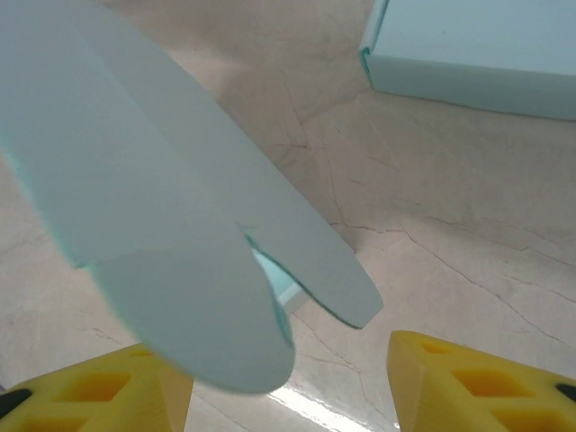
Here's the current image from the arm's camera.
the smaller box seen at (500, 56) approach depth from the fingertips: 108 mm.
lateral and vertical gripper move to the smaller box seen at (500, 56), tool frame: Right by 97 mm, up by 68 mm.
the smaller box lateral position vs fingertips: Right by 97 mm.
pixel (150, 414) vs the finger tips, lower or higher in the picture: Lower.
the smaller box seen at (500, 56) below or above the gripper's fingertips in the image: Above.
